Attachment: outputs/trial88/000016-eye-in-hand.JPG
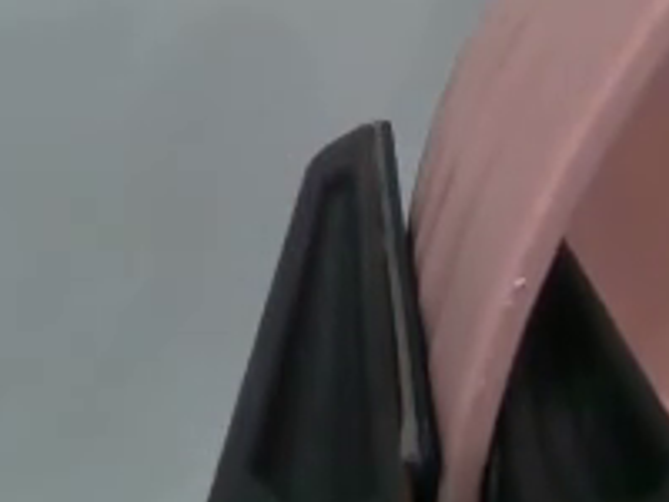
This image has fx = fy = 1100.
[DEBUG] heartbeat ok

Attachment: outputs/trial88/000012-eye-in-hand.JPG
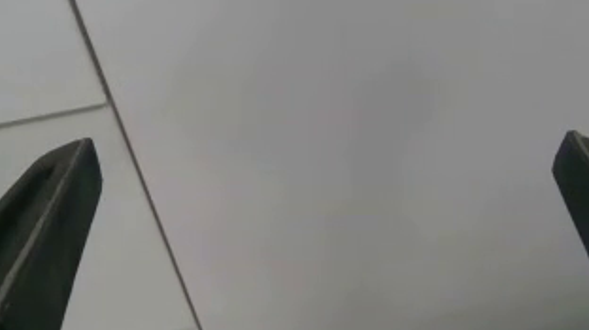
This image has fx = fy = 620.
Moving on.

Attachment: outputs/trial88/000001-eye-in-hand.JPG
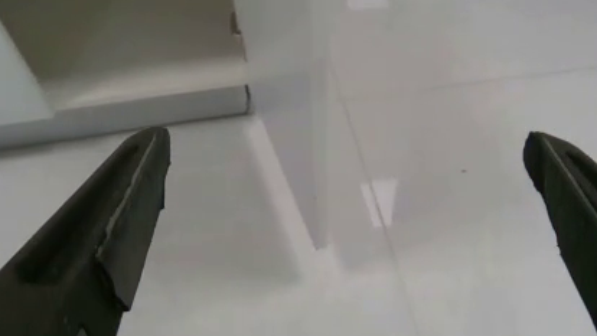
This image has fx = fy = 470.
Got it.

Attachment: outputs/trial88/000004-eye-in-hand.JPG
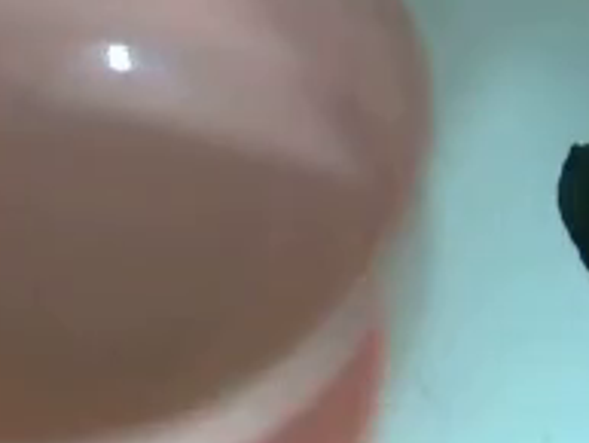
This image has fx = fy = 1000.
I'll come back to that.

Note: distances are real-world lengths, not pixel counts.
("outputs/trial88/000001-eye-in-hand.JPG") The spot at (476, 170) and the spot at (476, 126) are 12 cm apart.
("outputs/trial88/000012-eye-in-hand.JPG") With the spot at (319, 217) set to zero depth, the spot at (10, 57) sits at -12 cm.
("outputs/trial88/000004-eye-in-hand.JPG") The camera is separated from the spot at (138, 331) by 25 cm.
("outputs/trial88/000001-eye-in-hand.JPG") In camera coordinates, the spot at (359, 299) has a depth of 77 cm.
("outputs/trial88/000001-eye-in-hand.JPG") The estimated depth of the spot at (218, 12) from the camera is 107 cm.
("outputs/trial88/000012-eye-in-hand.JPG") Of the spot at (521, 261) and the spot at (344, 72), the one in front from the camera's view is the spot at (344, 72).
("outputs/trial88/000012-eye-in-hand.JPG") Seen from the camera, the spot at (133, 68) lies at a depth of 28 cm.
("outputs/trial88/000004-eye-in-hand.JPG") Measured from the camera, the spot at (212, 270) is 26 cm away.
